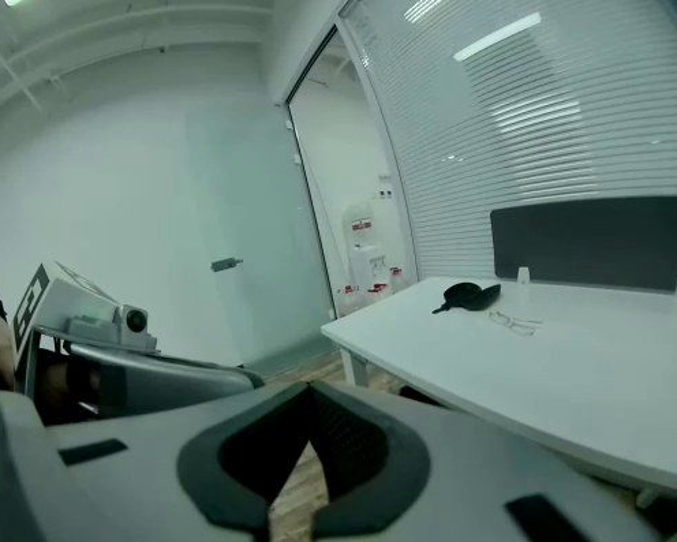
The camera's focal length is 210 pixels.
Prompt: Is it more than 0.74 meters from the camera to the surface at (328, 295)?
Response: yes

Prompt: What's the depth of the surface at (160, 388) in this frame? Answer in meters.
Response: 0.058 meters

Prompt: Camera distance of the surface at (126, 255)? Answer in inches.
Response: 37.2 inches

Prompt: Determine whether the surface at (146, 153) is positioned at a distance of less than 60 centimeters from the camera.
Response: no

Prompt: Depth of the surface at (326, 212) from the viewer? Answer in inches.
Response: 79.2 inches

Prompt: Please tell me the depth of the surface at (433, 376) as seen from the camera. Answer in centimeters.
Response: 31.7 centimeters

